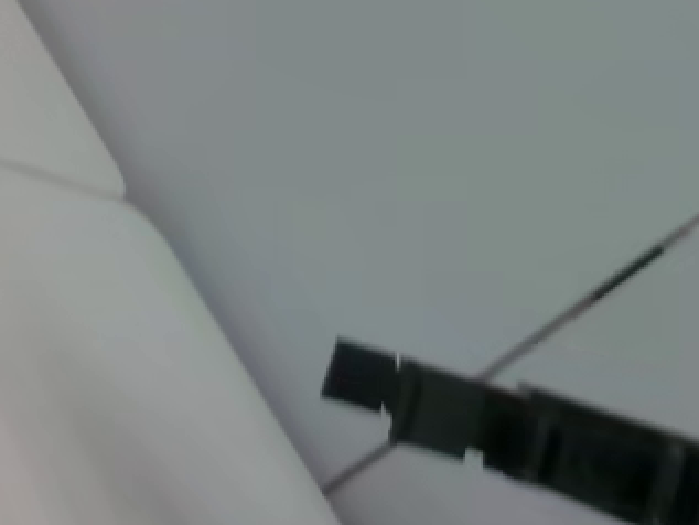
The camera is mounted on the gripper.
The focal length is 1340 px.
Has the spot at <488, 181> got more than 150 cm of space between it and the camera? no
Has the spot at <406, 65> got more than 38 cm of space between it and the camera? yes
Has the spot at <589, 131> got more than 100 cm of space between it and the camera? no
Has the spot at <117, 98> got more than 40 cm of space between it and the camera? yes
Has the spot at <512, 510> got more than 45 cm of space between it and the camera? yes
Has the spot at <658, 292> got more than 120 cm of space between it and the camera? no
